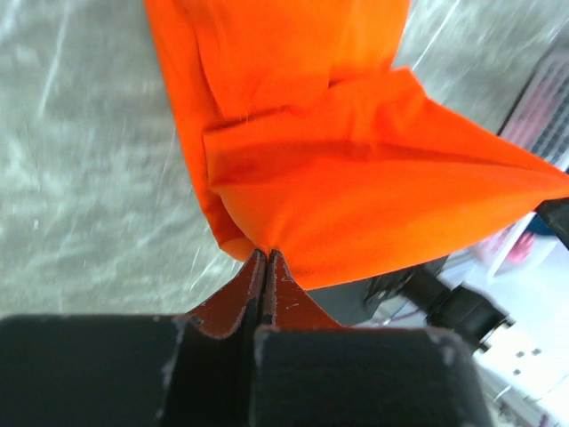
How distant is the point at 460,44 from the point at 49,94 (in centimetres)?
36.6

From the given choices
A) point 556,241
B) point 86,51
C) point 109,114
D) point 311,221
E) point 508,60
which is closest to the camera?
point 311,221

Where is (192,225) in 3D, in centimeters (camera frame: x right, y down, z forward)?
(-7.4, 0.8, 28.2)

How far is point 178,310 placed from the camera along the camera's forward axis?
325 mm

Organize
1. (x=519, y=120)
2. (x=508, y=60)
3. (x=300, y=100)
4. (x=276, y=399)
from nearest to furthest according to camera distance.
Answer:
1. (x=276, y=399)
2. (x=300, y=100)
3. (x=508, y=60)
4. (x=519, y=120)

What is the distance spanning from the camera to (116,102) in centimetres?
20.4

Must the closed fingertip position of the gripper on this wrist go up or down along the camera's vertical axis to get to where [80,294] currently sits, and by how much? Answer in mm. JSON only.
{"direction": "down", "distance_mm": 42}

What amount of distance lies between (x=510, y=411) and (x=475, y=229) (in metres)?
0.73

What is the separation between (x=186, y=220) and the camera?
27.6 centimetres

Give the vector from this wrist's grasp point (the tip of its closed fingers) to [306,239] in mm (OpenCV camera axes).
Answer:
(16, -7, 8)

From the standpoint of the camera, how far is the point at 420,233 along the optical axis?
17.6cm

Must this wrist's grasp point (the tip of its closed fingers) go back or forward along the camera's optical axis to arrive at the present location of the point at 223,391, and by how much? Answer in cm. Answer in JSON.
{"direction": "back", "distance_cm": 9.2}

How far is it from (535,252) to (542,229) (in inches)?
4.14

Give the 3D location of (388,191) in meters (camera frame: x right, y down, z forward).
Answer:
(0.055, -0.013, 0.181)

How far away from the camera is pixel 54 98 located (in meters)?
0.19

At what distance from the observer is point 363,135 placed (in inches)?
10.17

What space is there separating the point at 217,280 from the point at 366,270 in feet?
0.64

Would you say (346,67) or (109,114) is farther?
(346,67)

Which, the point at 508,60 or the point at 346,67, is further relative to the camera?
the point at 508,60

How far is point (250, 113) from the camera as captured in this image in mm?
233

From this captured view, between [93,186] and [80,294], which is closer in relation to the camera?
[93,186]

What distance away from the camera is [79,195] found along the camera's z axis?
0.22 meters

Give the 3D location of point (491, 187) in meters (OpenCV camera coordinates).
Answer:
(0.116, -0.016, 0.193)

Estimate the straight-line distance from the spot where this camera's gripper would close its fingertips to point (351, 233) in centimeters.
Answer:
4.3

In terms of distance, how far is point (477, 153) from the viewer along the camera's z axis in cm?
21.5

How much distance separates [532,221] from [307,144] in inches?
20.62

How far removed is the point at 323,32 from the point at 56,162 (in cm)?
18.3
